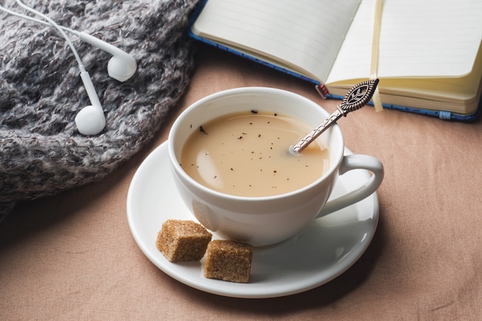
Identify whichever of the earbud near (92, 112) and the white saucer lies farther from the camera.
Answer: earbud
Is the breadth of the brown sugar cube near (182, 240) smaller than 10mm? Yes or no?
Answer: No.
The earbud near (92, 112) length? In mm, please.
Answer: 40
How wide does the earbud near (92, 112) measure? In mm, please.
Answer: 16
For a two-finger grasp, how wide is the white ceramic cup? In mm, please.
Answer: 85
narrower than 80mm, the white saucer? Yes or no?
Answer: No.
